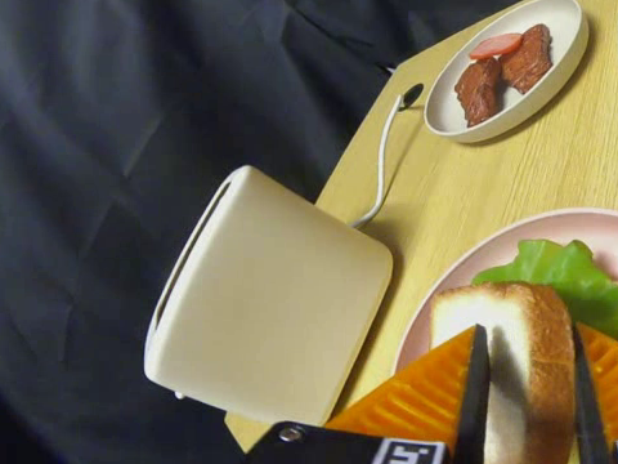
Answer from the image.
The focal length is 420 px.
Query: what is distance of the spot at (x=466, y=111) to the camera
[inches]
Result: Roughly 14.2 in.
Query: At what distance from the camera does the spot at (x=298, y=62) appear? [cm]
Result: Approximately 99.4 cm.
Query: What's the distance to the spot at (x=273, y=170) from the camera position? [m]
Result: The depth is 1.079 m.
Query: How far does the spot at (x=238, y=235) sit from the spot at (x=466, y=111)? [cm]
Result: Estimated: 24.4 cm.
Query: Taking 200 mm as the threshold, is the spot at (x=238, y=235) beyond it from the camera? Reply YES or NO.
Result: YES
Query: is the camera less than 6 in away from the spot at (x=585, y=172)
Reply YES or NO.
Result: NO
